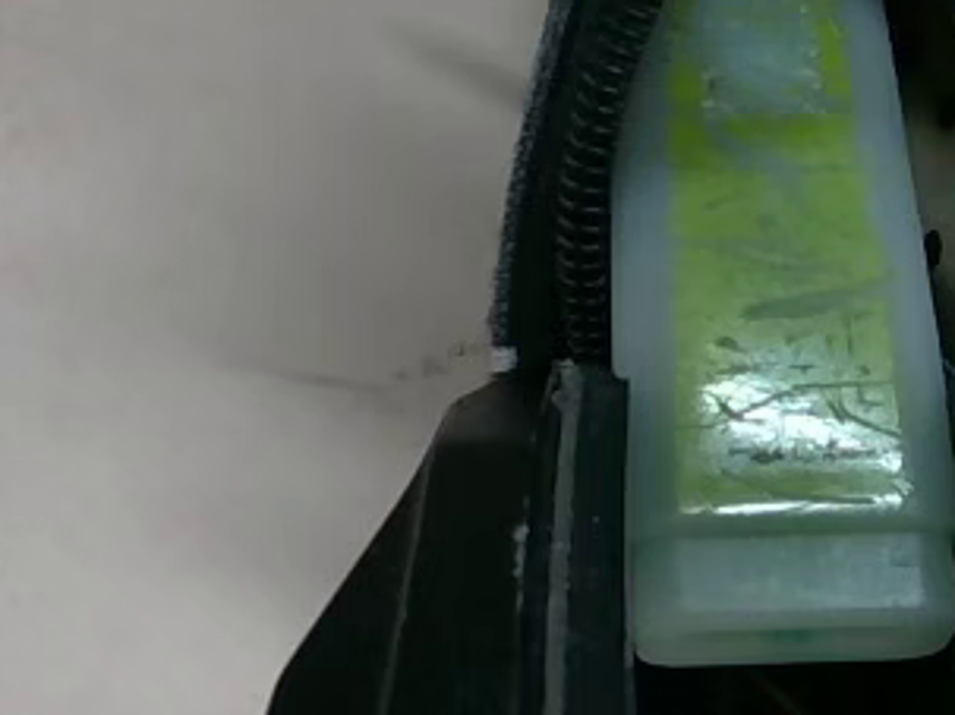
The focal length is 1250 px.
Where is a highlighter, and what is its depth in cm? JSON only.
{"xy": [783, 300], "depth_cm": 8.9}
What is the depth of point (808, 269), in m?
0.090
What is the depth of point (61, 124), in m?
0.173
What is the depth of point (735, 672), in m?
0.095
